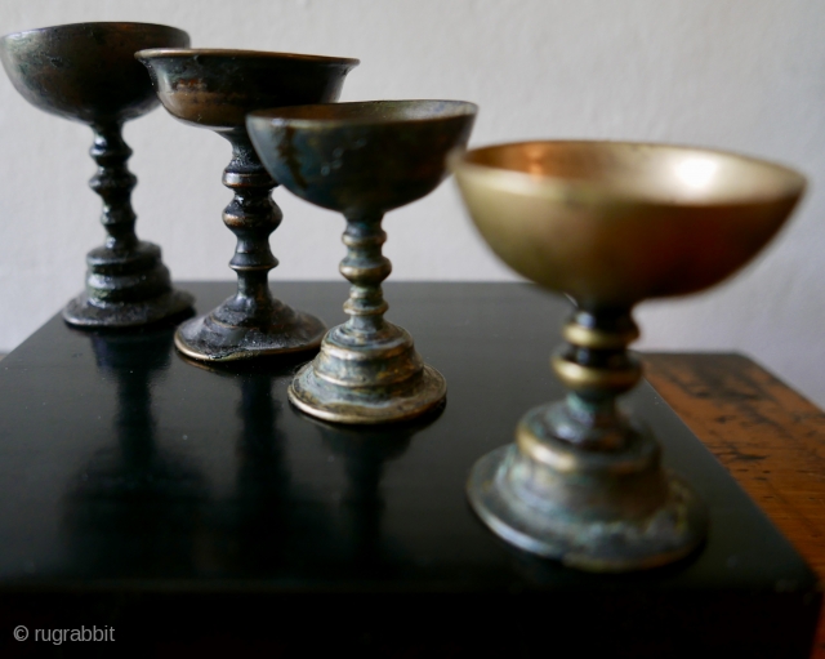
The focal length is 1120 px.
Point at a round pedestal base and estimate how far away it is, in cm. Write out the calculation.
Position in the image: (585, 520)
Endpoints: (467, 489), (701, 540)
Apparent span = sqrt((701 - 467)^2 + (540 - 489)^2) = 239 px
Physical span ≈ 5.3 cm
Depth = focal length * physical span / apparent span = 1120 * 5.3 / 239 = 24.8 cm
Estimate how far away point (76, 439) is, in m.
0.294
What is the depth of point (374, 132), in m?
0.256
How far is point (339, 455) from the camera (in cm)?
28.6
